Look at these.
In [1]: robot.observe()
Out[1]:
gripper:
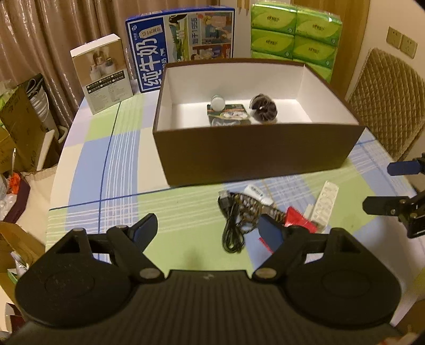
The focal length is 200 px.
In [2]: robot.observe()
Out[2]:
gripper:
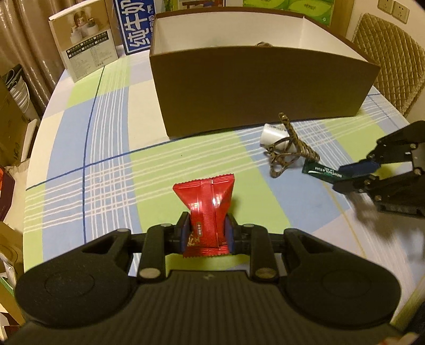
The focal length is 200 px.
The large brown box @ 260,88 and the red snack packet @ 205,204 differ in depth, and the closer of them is the red snack packet.
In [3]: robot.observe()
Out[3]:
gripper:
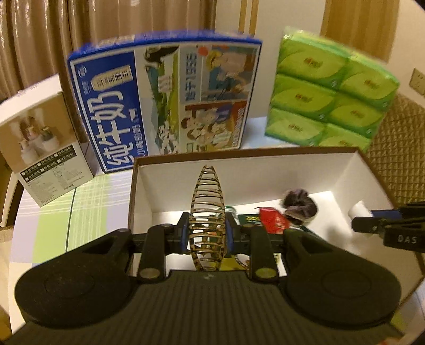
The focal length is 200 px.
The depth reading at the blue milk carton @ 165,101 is 27.8 cm.
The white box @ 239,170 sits 25.1 cm from the camera.
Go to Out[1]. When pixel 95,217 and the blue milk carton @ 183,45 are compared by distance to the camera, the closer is pixel 95,217.
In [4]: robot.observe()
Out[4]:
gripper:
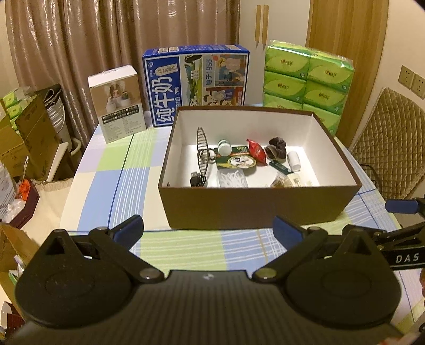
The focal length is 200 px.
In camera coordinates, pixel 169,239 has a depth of 33.5 cm.
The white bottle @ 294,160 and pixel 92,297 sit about 47.5 cm from each other.
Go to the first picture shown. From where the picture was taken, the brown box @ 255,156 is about 28.5 cm away.
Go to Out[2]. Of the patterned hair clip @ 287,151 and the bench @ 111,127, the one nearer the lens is the patterned hair clip.
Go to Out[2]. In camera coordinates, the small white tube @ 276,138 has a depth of 22.8 cm.
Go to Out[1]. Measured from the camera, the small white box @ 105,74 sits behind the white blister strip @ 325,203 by 16.7 cm.
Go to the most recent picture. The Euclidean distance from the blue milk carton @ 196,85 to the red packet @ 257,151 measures 24.2 cm.
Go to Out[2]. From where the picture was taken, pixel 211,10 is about 30.3 cm away.
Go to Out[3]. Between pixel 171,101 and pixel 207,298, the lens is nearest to pixel 207,298.
